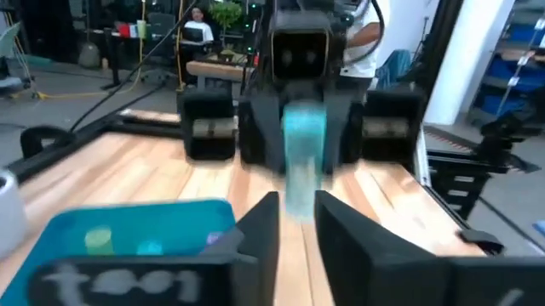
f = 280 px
Prompt: What is the up/down distance the TCP must travel in the tool frame to align with the white pot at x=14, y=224?
Response: The up/down move of the end effector in its own frame that lines it up with the white pot is 128 millimeters down.

Prompt: left or right of the gripper, the white pot?
Response: To center on the white pot, the arm must translate left.

Prompt: How far ahead of your fingertips is the white pot, counting only the way the gripper faces?
Response: The forward distance from the fingertips along the approach axis to the white pot is 173 millimeters.

